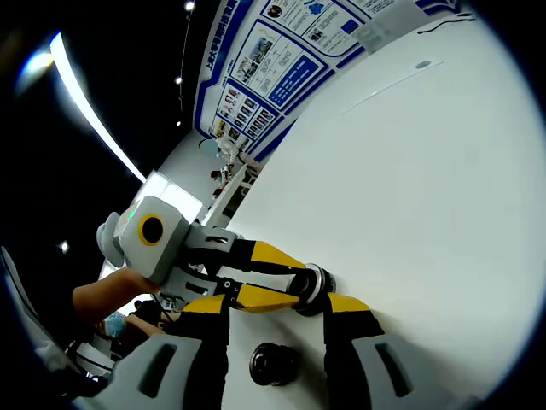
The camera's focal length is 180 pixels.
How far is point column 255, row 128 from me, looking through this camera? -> 306 cm
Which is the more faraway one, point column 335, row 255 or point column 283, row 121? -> point column 283, row 121
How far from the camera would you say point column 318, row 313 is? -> 13 cm
